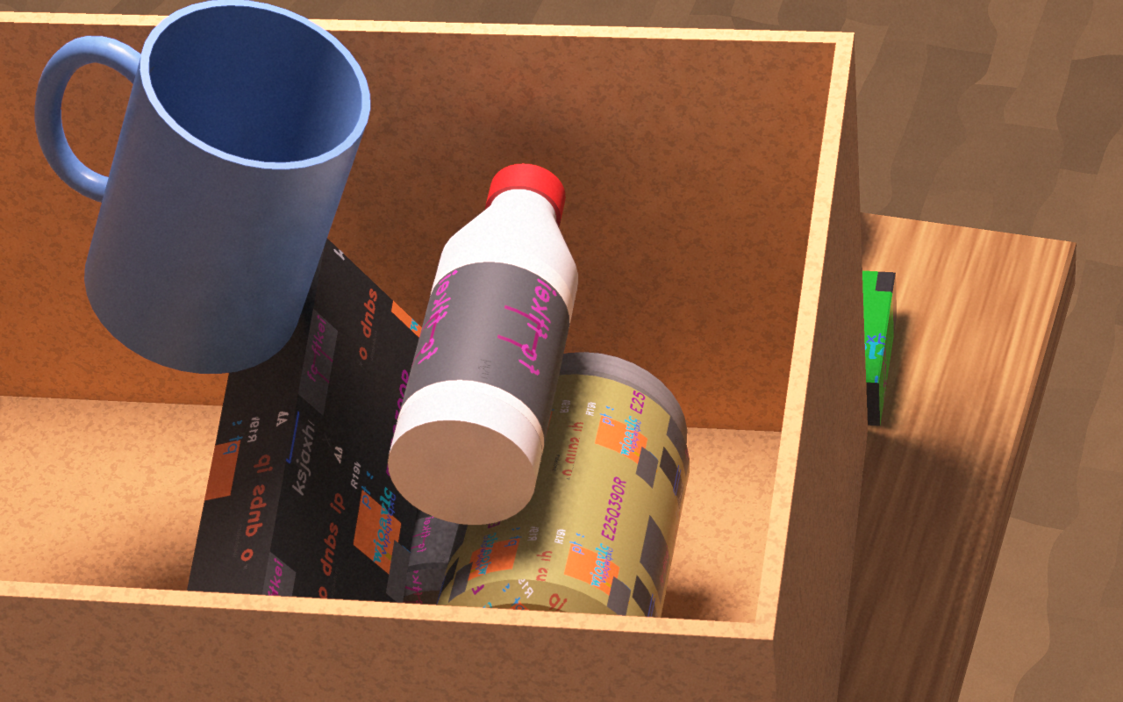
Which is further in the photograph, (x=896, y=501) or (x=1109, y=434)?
(x=1109, y=434)

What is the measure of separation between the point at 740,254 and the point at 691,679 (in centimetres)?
30.8

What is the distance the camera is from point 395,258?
1.317 m

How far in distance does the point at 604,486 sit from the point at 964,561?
0.659ft

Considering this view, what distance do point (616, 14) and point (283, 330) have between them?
154.0 cm

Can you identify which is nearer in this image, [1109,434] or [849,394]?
[849,394]

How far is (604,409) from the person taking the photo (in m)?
1.203

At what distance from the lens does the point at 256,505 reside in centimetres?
117.7

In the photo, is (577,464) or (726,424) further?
(726,424)

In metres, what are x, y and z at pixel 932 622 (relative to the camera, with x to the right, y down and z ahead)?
(0.150, 0.110, 1.278)

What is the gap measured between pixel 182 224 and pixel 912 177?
1454mm

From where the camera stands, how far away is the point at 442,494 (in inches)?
44.87

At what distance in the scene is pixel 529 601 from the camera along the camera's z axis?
1.126m

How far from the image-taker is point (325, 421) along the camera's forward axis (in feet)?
3.965

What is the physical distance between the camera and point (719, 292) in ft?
4.273

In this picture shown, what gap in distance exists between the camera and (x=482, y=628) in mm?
1013

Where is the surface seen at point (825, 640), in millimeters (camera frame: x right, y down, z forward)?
(99, 109, 1188)

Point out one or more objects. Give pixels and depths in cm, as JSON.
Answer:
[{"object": "bottle", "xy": [489, 357], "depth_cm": 113.6}]
